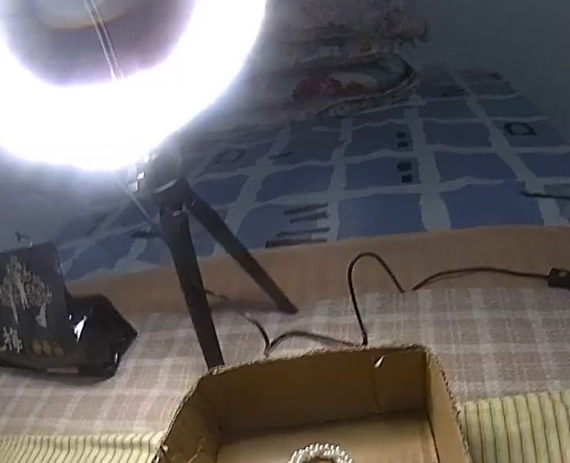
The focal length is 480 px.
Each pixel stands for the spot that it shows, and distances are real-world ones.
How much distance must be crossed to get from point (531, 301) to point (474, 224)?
17.6cm

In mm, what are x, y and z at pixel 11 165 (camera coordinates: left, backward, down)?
(544, -849, -167)

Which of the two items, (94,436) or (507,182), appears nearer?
(94,436)

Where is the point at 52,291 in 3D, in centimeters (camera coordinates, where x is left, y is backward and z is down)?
(22.2, -41.5, 4.4)

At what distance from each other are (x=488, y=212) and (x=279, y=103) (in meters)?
0.654

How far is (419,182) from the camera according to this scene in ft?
2.267

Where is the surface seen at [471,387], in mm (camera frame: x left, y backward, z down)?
(-139, -321, 111)

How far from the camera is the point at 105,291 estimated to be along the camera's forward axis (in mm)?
606

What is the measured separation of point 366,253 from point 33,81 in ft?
1.221

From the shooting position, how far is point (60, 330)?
1.384ft

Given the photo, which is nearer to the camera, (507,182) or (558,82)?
(507,182)

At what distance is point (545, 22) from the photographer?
1.274 meters

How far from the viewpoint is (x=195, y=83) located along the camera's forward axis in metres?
0.316

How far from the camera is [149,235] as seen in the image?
2.449 feet

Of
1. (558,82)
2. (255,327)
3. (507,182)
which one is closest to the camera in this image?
(255,327)

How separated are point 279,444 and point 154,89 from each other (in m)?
0.267

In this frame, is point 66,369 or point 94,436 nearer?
point 94,436

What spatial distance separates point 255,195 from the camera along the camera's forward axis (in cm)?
78.3

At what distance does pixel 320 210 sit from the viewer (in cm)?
67.5

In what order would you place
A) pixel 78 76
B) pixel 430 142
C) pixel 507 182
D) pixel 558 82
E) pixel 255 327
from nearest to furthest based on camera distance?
pixel 78 76
pixel 255 327
pixel 507 182
pixel 430 142
pixel 558 82

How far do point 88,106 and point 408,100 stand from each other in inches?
36.14

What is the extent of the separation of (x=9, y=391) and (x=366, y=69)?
3.037 ft

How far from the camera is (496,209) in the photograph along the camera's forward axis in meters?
0.575
